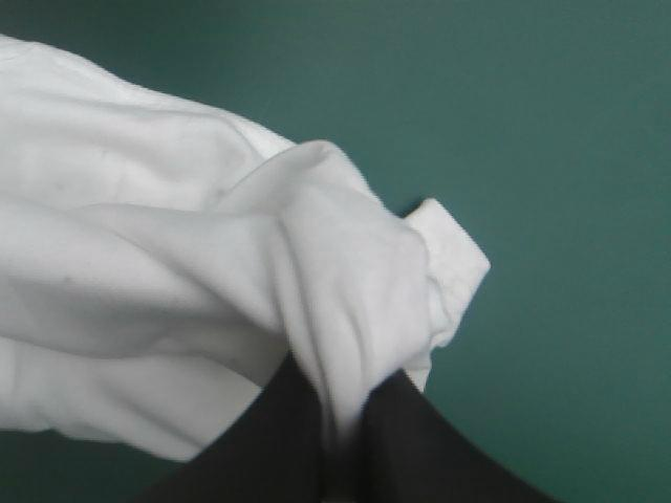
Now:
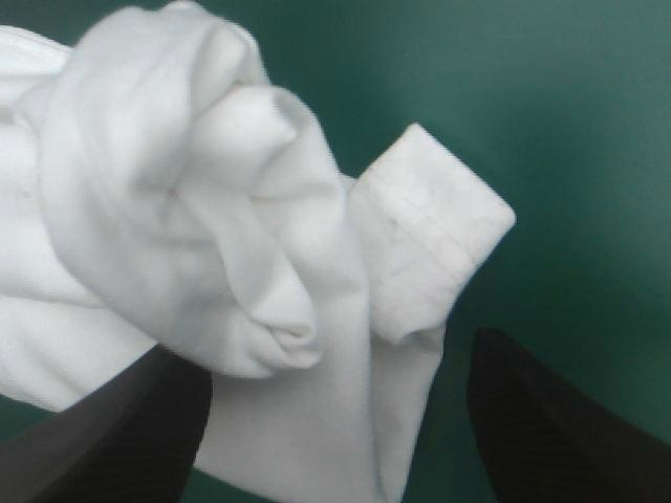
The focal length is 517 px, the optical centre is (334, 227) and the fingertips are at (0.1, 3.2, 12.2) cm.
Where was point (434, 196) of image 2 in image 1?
[446, 249]
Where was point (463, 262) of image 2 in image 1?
[467, 294]
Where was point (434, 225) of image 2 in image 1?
[448, 269]
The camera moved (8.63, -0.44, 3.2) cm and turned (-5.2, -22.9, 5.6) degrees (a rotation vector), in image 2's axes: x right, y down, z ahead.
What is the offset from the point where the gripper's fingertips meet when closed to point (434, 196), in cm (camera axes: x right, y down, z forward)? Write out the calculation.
Same point in image 1: (446, 249)
Lens distortion: small
Corrected for the turn = (446, 249) rotated by (5.2, 22.9, -5.6) degrees = (697, 176)
Parallax in x = 697 - 434 = 263 px
Pixels from centre = 697 - 334 = 363 px
Depth = (focal length · move right - pixels from centre · move ahead) / parallax = (517 · 8.63 - 363 · 3.2) / 263 = (4461.71 - 1161.6) / 263 = 3300.11 / 263 = 12.5 cm
Right of the camera = (x - centre x) · depth / focal length = (434 - 334) · 12.5 / 517 = 2.4 cm
Down from the camera = (y - centre y) · depth / focal length = (196 - 227) · 12.5 / 517 = -0.7 cm
Offset = (right, down, depth) - fingertips = (2.4, -0.7, 12.5) - (0.1, 3.2, 12.2) = (2.3, -3.9, 0.3) cm
Between the fingers? no
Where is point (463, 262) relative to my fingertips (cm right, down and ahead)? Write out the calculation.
Same point in image 1: (467, 294)
Lens distortion: small
Corrected for the turn = (467, 294) rotated by (5.2, 22.9, -5.6) degrees = (731, 228)
Parallax in x = 731 - 463 = 268 px
Pixels from centre = 731 - 334 = 397 px
Depth = (focal length · move right - pixels from centre · move ahead) / parallax = (517 · 8.63 - 397 · 3.2) / 268 = (4461.71 - 1270.4) / 268 = 3191.31 / 268 = 11.9 cm
Right of the camera = (x - centre x) · depth / focal length = (463 - 334) · 11.9 / 517 = 3.0 cm
Down from the camera = (y - centre y) · depth / focal length = (262 - 227) · 11.9 / 517 = 0.8 cm
Offset = (right, down, depth) - fingertips = (3.0, 0.8, 11.9) - (0.1, 3.2, 12.2) = (2.9, -2.4, -0.3) cm
Between the fingers? no
